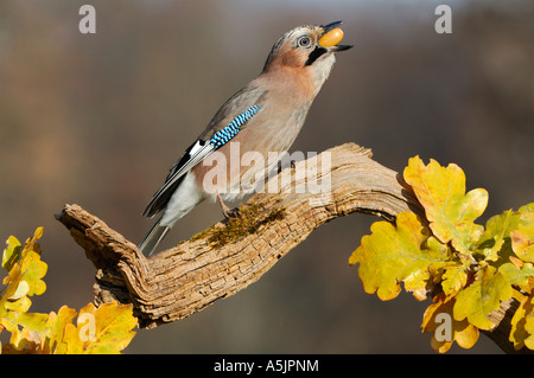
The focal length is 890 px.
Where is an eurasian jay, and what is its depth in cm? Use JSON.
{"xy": [248, 128], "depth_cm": 113.4}
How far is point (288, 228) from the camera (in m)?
0.929
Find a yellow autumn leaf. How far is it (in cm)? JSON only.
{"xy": [447, 202], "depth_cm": 83.7}
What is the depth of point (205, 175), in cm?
112.5
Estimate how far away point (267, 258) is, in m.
0.920
